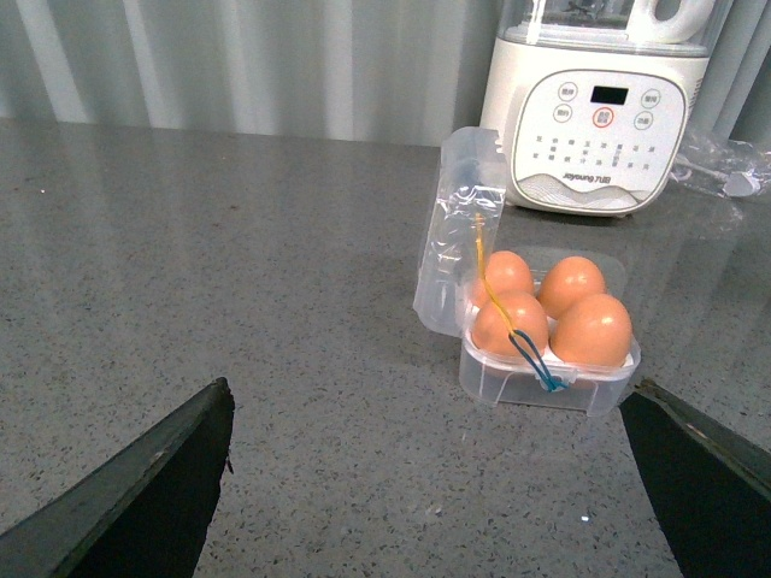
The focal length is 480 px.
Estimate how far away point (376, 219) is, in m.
0.510
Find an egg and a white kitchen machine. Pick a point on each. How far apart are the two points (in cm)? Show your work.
Egg: at (593, 331), depth ≈ 26.4 cm
White kitchen machine: at (595, 81), depth ≈ 44.2 cm
Difference in the image plane ≈ 23.3 cm
Depth difference = 44.2 - 26.4 = 17.8 cm
Total distance = √(difference in the image plane² + depth difference²) = √(23.3² + 17.8²) = 29.3 cm
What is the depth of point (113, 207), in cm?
50.6
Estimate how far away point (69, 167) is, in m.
0.601
